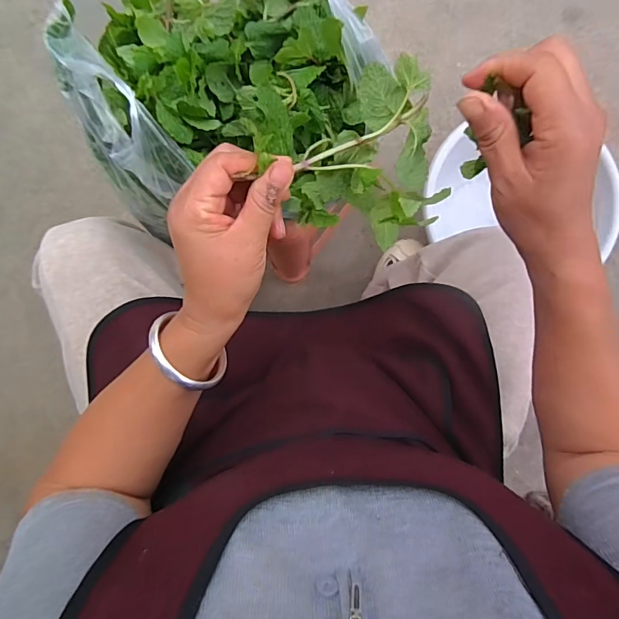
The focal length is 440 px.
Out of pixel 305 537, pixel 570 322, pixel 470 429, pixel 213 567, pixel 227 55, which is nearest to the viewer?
pixel 213 567

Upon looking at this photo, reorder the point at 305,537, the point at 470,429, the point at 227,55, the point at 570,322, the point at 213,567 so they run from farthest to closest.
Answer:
1. the point at 470,429
2. the point at 227,55
3. the point at 570,322
4. the point at 305,537
5. the point at 213,567

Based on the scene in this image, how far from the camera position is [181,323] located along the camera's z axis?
31.6cm

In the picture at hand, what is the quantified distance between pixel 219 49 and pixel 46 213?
67.5 cm

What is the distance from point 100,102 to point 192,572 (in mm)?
394

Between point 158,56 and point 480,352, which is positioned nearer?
point 158,56

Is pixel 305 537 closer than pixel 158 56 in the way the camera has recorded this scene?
Yes

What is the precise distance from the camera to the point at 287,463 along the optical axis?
30.7 cm

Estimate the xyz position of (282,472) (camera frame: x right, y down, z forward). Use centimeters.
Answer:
(-1.8, 10.8, 29.5)

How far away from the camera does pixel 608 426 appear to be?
1.078 ft

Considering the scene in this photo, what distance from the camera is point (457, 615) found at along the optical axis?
8.13 inches

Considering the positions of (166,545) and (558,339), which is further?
(558,339)

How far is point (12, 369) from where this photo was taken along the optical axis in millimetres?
938

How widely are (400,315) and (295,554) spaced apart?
12.23 inches

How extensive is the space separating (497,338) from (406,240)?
448mm

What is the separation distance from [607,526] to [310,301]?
0.697m

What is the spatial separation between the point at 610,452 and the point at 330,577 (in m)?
0.240

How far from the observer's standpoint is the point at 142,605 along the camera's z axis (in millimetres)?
207

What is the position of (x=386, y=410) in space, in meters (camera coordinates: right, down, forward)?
(0.073, 0.097, 0.425)

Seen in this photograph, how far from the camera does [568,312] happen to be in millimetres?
294

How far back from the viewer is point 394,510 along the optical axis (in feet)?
0.854

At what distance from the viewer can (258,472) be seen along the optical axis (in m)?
0.298

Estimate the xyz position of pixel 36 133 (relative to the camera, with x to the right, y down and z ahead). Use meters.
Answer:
(-0.522, -0.335, 0.845)
